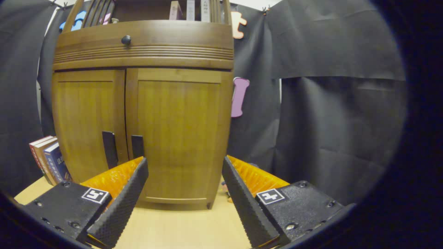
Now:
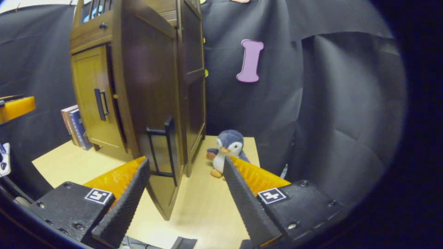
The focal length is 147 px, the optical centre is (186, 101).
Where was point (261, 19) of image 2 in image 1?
[250, 57]
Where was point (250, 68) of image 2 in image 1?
[236, 104]
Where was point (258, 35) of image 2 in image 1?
[246, 73]
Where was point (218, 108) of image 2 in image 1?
hidden
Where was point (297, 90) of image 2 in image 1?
[273, 121]
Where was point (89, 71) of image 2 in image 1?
[87, 101]
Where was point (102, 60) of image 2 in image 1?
[116, 90]
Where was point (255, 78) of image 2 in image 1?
[240, 113]
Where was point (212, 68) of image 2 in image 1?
hidden
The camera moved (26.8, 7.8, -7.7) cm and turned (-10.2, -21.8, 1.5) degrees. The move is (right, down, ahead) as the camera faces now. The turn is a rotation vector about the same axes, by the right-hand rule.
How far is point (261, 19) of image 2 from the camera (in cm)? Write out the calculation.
In image 1: (250, 57)
Lens distortion: too large to triangulate
Estimated depth ≈ 70.0 cm
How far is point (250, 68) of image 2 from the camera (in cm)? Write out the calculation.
In image 1: (236, 104)
Lens distortion: too large to triangulate
Estimated depth ≈ 81.7 cm
